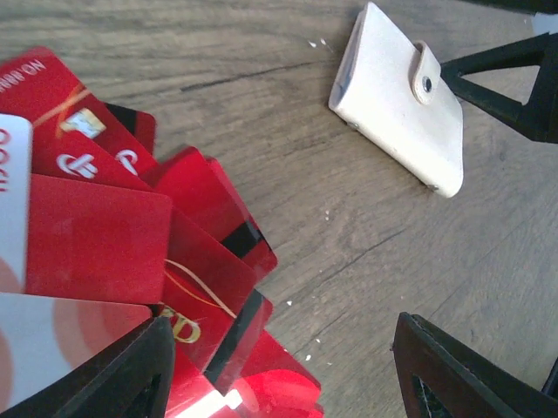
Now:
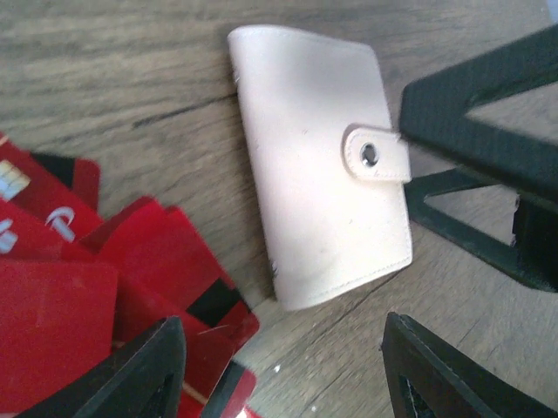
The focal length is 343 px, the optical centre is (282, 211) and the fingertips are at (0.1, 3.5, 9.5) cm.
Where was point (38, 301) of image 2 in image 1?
[114, 217]
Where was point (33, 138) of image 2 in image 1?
[107, 92]
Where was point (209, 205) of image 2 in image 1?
[238, 162]
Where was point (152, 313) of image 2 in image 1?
[195, 240]
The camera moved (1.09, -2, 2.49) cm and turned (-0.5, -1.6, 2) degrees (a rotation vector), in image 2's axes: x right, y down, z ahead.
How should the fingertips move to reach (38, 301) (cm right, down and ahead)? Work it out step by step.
Match in image 1: (114, 217)
Lens distortion: small
Corrected for the turn = (114, 217) rotated by (0.5, 1.6, -2) degrees = (126, 220)
Parallax in x = 126 - 38 = 88 px
Pixels from centre = 126 - 282 = -156 px
Depth = (focal length · move right - pixels from centre · move ahead) / parallax = (343 · 1.09 - (-156) · 2.49) / 88 = (373.87 - (-388.44)) / 88 = 762.31 / 88 = 8.7 cm
Right of the camera = (x - centre x) · depth / focal length = (38 - 282) · 8.7 / 343 = -6.2 cm
Down from the camera = (y - centre y) · depth / focal length = (301 - 211) · 8.7 / 343 = 2.3 cm
From the fingertips = (right, down, depth) - fingertips = (-6.2, 2.3, 8.7) - (0.1, 3.5, 9.5) = (-6.3, -1.2, -0.8) cm
Between the fingers? no
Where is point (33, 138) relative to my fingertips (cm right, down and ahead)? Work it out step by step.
Match in image 1: (107, 92)
Lens distortion: small
Corrected for the turn = (107, 92) rotated by (0.5, 1.6, -2) degrees = (114, 96)
Parallax in x = 114 - 33 = 81 px
Pixels from centre = 114 - 282 = -168 px
Depth = (focal length · move right - pixels from centre · move ahead) / parallax = (343 · 1.09 - (-168) · 2.49) / 81 = (373.87 - (-418.32)) / 81 = 792.19 / 81 = 9.8 cm
Right of the camera = (x - centre x) · depth / focal length = (33 - 282) · 9.8 / 343 = -7.1 cm
Down from the camera = (y - centre y) · depth / focal length = (138 - 211) · 9.8 / 343 = -2.1 cm
From the fingertips = (right, down, depth) - fingertips = (-7.1, -2.1, 9.8) - (0.1, 3.5, 9.5) = (-7.2, -5.6, 0.3) cm
Between the fingers? no
